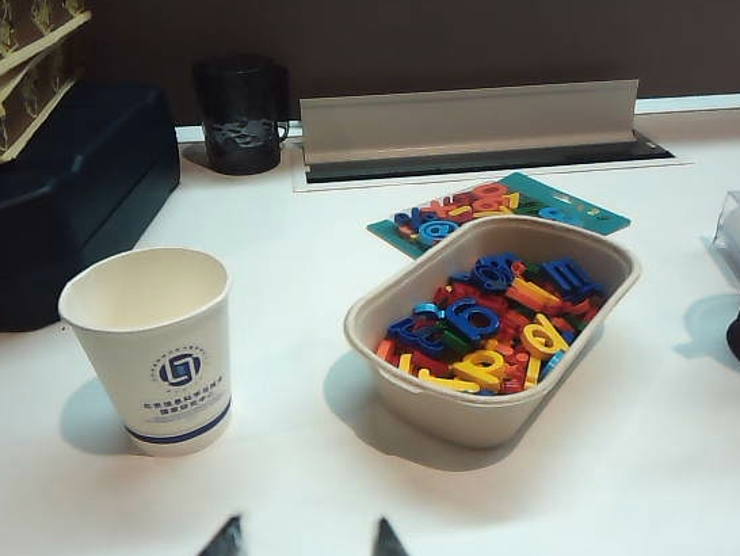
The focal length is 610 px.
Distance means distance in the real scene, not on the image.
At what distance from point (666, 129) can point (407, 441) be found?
22.12 inches

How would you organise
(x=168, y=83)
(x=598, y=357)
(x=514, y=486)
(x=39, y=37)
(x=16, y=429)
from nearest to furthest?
(x=514, y=486), (x=16, y=429), (x=598, y=357), (x=39, y=37), (x=168, y=83)

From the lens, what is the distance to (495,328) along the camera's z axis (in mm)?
335

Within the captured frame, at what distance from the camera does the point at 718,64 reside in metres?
0.714

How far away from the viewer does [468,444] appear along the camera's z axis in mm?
300

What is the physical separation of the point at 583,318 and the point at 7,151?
1.264 ft

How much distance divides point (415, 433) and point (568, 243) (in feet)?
0.562

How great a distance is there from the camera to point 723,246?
1.526ft

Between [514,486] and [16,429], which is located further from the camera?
[16,429]

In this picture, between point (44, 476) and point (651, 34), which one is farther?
point (651, 34)

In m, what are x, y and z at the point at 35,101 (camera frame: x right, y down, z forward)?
(-0.255, -0.135, 0.475)

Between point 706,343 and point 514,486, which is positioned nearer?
point 514,486

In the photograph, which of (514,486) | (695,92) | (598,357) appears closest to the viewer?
(514,486)

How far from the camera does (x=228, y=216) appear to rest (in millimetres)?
541

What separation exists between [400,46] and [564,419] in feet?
1.528

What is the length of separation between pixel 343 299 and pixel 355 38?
0.341 metres

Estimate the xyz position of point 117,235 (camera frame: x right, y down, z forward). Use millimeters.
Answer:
(-186, -31, 456)

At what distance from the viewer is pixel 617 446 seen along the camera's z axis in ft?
1.005

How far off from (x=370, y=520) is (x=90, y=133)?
347mm

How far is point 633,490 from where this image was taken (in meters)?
0.283

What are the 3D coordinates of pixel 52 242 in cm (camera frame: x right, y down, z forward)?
(-19.6, -2.2, 38.2)

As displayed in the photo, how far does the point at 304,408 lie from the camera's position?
333 millimetres

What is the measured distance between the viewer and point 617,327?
0.391 m
